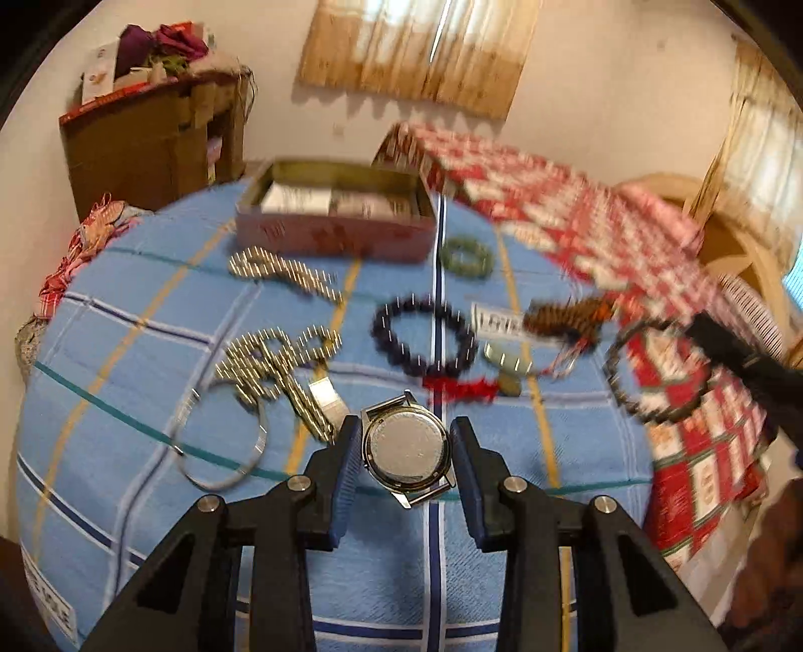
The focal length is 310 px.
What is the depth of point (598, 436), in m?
0.20
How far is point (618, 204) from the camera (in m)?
1.23
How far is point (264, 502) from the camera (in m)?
0.07
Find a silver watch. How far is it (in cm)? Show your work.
Position in the image: (405, 442)
Edges: (366, 468), (446, 432)
Apparent span = √((446 − 366)² + (468 − 432)²) = 88 px
Real span ≈ 3.4 cm
Distance = focal length × real span / apparent span = 310 × 3.4 / 88 = 12.0 cm
